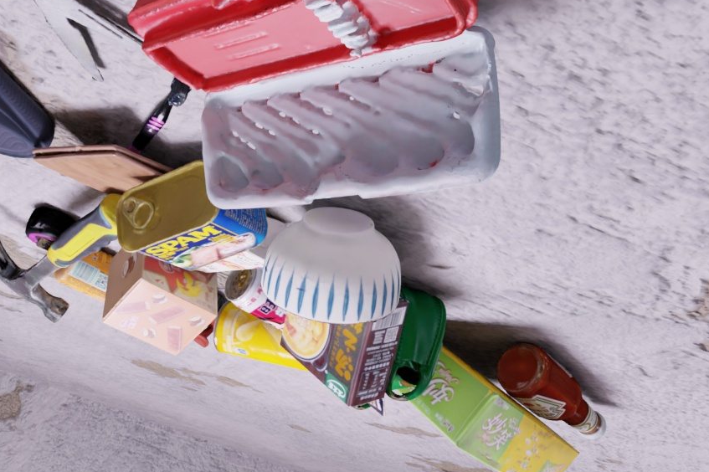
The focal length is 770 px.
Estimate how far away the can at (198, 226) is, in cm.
64.7
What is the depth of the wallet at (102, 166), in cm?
66.1
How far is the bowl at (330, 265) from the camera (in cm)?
63.3
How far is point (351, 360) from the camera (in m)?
0.686
